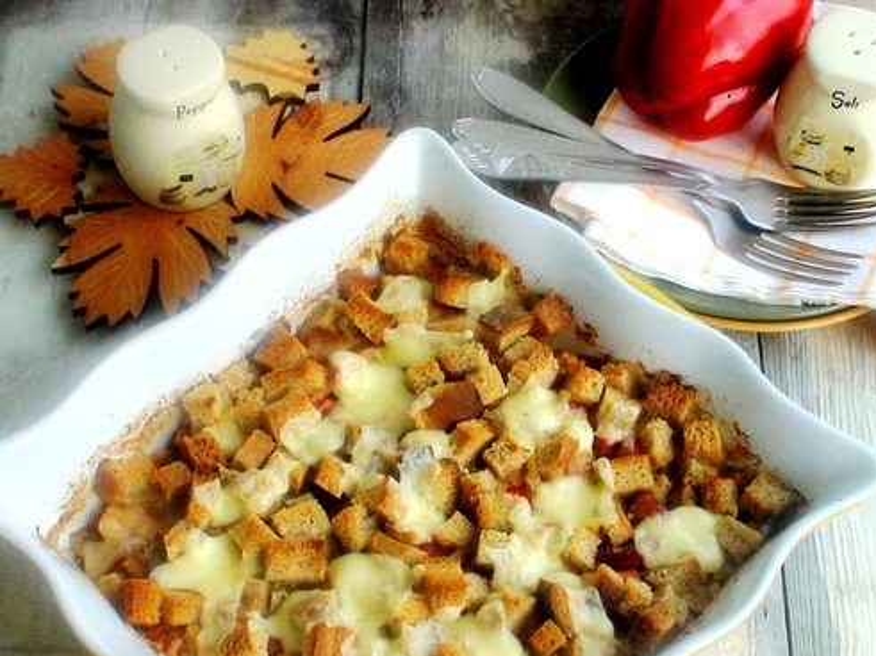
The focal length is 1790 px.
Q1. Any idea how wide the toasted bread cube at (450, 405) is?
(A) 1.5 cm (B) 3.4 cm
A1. (A) 1.5 cm

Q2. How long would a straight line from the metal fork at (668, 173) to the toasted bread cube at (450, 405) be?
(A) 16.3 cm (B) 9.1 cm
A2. (A) 16.3 cm

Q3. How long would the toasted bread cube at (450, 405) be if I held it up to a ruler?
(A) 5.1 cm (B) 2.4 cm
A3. (B) 2.4 cm

